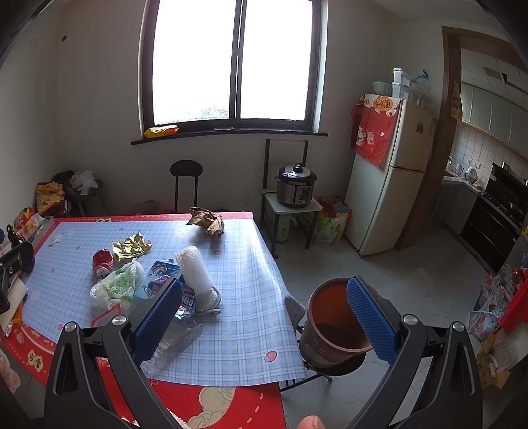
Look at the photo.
Which half of the photo should I crop off to keep the part of the brown bin near x=345, y=338, left or right? -> Left
In a right-to-left scan of the image, is the plastic bag near x=116, y=288 met after or before the midpoint? -> After
